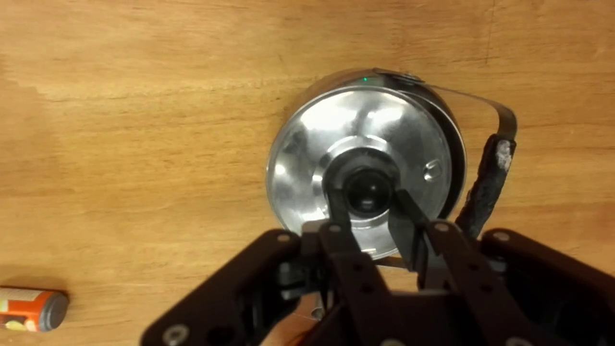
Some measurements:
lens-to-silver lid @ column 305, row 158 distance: 18 cm
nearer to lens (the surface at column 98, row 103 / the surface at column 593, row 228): The surface at column 98, row 103
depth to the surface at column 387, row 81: 17 cm
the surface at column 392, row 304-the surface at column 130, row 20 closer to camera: The surface at column 392, row 304
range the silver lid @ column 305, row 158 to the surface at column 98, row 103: 16 cm
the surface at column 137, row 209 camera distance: 27 cm
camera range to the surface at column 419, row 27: 24 cm
